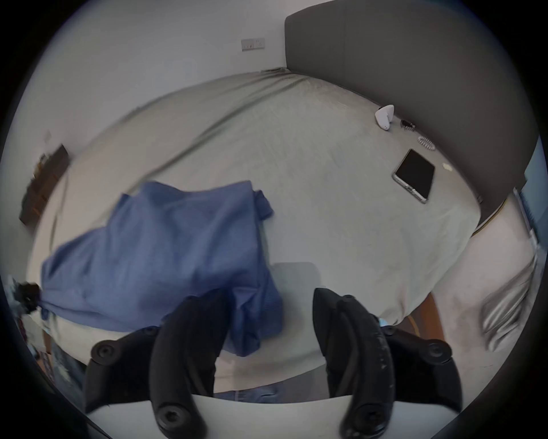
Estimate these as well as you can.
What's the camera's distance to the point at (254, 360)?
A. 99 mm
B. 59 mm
A.

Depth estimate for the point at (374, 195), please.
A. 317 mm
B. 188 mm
B.

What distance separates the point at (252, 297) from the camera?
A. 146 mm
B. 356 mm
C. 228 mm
A.

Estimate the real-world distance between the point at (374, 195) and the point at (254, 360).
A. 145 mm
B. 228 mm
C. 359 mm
B.

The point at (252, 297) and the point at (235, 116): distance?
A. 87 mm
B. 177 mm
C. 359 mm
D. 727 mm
C.

